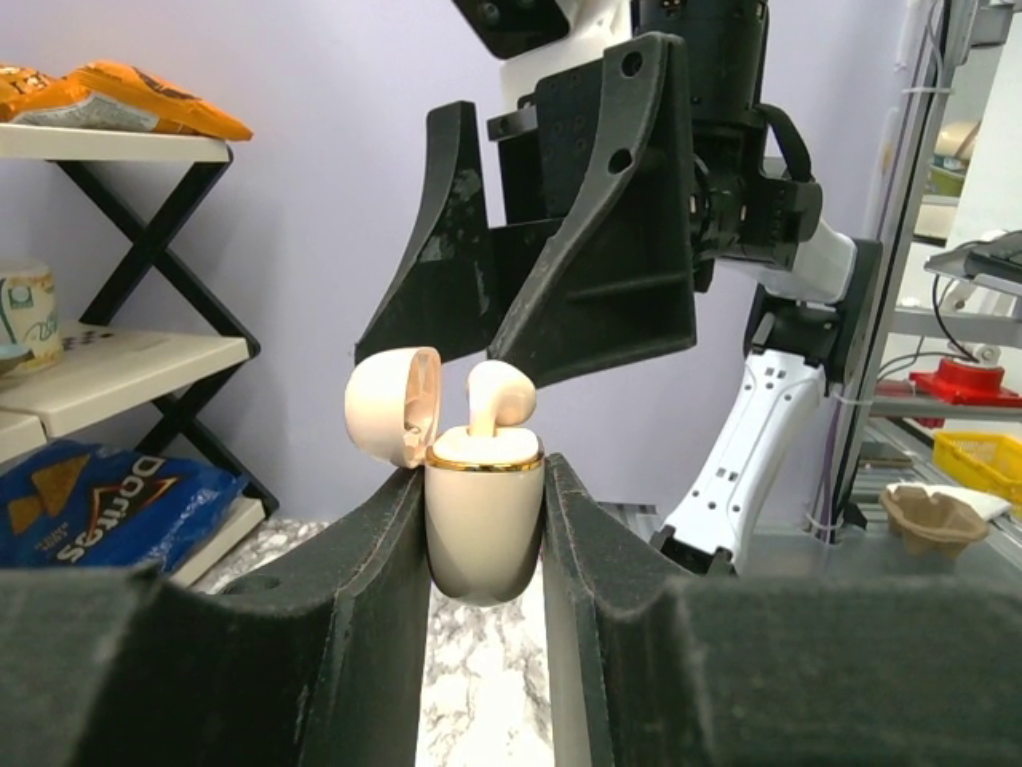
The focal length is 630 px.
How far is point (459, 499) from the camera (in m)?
0.11
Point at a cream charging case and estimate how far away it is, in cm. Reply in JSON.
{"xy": [484, 480], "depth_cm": 12.1}
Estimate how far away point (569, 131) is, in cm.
22.8
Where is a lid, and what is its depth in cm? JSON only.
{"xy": [392, 395], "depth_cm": 12.8}
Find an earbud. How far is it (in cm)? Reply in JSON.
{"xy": [502, 392], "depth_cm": 13.7}
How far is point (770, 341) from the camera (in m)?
0.55
